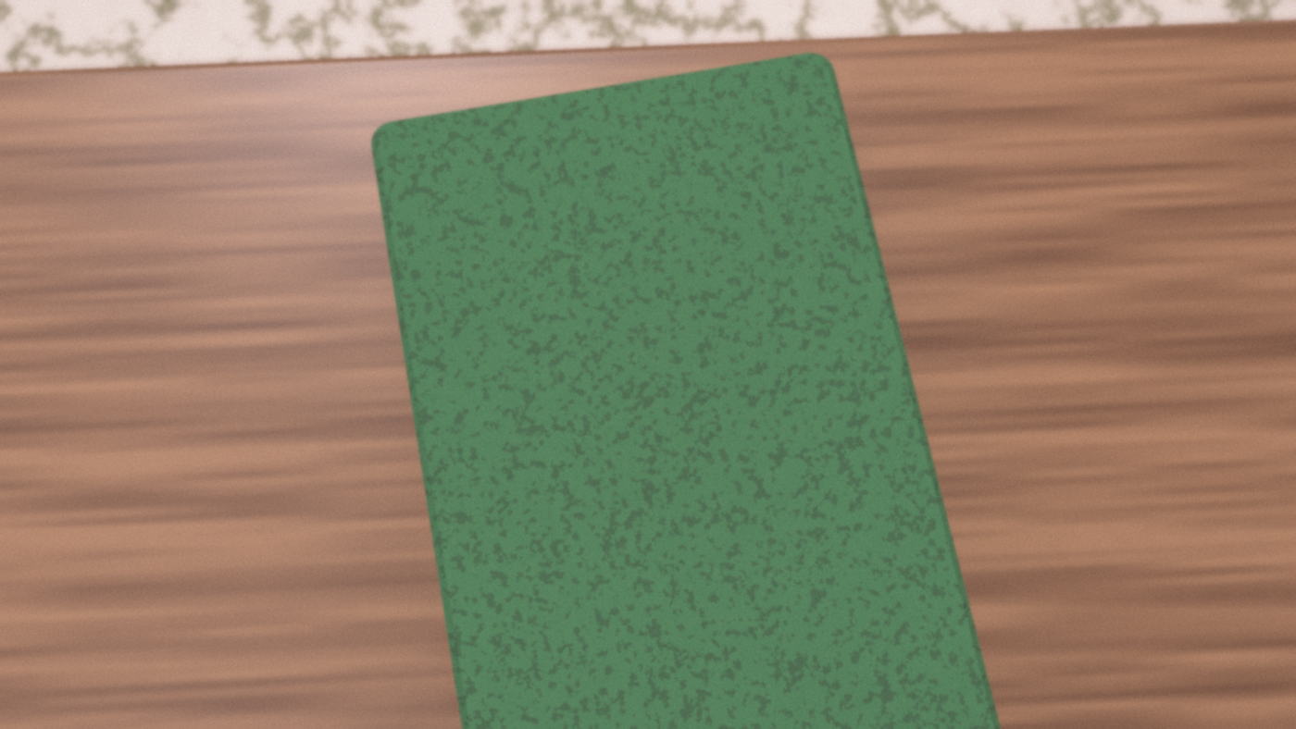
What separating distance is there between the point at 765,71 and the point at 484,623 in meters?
0.082

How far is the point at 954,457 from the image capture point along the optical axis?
22.5 centimetres

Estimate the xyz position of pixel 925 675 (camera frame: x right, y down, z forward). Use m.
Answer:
(0.033, 0.037, 0.192)

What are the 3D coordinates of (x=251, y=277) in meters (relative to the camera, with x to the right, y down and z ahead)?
(-0.057, -0.013, 0.231)

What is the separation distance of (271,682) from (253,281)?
5.7cm

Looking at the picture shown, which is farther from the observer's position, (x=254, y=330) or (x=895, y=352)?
(x=254, y=330)

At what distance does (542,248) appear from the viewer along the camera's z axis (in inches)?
8.15

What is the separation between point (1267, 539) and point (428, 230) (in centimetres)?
12.2

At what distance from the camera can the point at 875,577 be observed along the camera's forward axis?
19.5 centimetres

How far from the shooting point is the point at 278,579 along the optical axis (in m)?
0.218

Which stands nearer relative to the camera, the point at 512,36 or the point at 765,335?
the point at 765,335

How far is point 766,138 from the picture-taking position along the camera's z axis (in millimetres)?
212

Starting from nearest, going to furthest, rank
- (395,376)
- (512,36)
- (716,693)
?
(716,693)
(395,376)
(512,36)

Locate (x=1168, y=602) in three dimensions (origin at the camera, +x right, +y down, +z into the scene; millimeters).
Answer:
(71, 32, 219)

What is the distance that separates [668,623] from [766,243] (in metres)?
0.051

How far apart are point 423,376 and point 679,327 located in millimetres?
33

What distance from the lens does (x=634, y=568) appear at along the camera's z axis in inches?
7.67

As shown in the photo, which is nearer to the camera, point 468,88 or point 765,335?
point 765,335

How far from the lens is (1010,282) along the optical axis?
0.233 m

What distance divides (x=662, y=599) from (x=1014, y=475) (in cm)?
5.9

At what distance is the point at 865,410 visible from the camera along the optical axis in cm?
20.2

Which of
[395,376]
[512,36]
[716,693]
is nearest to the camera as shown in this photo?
[716,693]

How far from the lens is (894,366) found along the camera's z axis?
203mm
